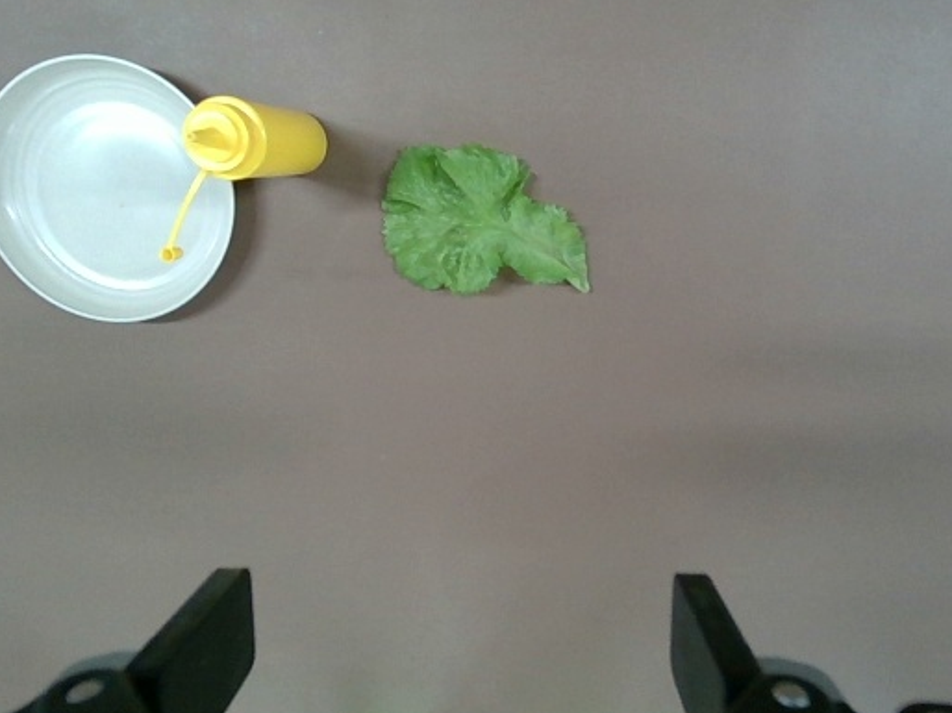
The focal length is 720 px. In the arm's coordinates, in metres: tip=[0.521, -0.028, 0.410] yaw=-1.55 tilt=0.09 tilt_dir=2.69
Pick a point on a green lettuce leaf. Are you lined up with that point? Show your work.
Green lettuce leaf: at (463, 219)
Spot straight below the gripper: (518, 300)
Offset right in the image ≈ -0.041 m
Offset up in the image ≈ 0.065 m
Image right, in the arm's axes = (cos(yaw), sin(yaw)) = (cos(-1.55), sin(-1.55)) = (0.021, -1.000)
Image up, in the arm's axes = (-sin(yaw), cos(yaw)) = (1.000, 0.021)
Move = offset right * image right + offset up * image up = -0.041 * (0.021, -1.000) + 0.065 * (1.000, 0.021) = (0.064, 0.042) m
New position = tip + move = (0.521, -0.028) + (0.064, 0.042) = (0.585, 0.014) m
Distance to move = sqrt(0.064^2 + 0.042^2) = 0.077 m
Lined up (within 0.02 m)? 0.077 >= 0.02, so no
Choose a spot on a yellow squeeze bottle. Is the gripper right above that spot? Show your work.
Yellow squeeze bottle: at (238, 139)
Spot straight below the gripper: (518, 300)
Offset right in the image ≈ -0.153 m
Offset up in the image ≈ 0.118 m
Image right, in the arm's axes = (cos(yaw), sin(yaw)) = (cos(-1.55), sin(-1.55)) = (0.021, -1.000)
Image up, in the arm's axes = (-sin(yaw), cos(yaw)) = (1.000, 0.021)
Move = offset right * image right + offset up * image up = -0.153 * (0.021, -1.000) + 0.118 * (1.000, 0.021) = (0.115, 0.155) m
New position = tip + move = (0.521, -0.028) + (0.115, 0.155) = (0.636, 0.127) m
Distance to move = sqrt(0.115^2 + 0.155^2) = 0.193 m
Lined up (within 0.02 m)? 0.193 >= 0.02, so no
